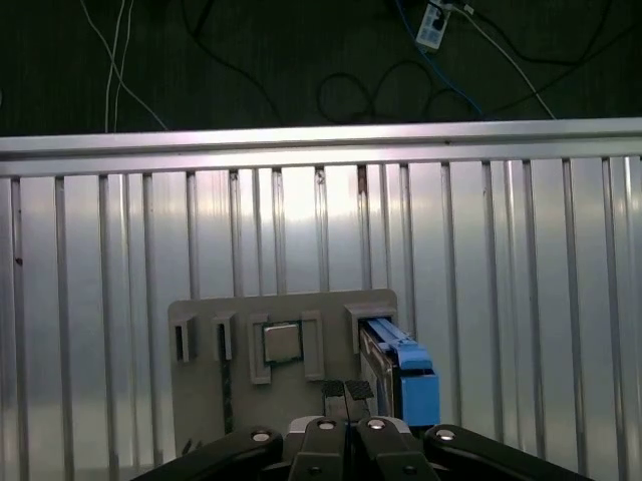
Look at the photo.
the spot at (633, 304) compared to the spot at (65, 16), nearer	spot at (633, 304)
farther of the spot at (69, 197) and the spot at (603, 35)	spot at (603, 35)
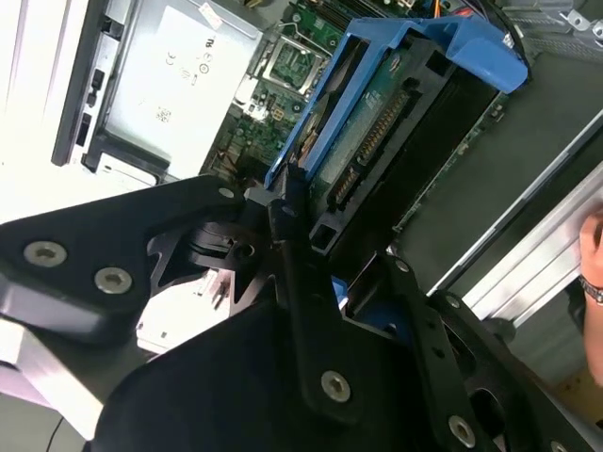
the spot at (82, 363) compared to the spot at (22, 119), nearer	spot at (82, 363)
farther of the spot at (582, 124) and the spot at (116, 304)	spot at (582, 124)
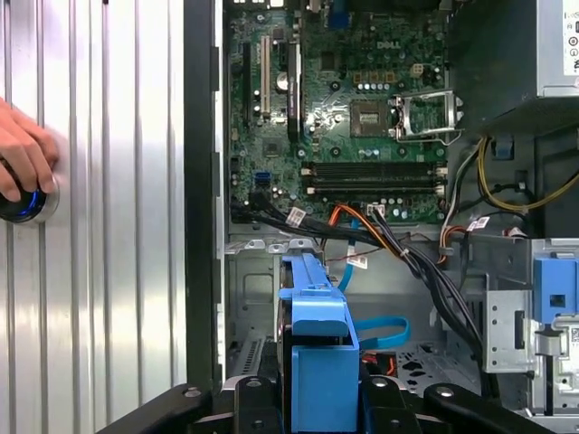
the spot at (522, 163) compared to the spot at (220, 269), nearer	spot at (220, 269)
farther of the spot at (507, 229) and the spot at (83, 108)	spot at (83, 108)
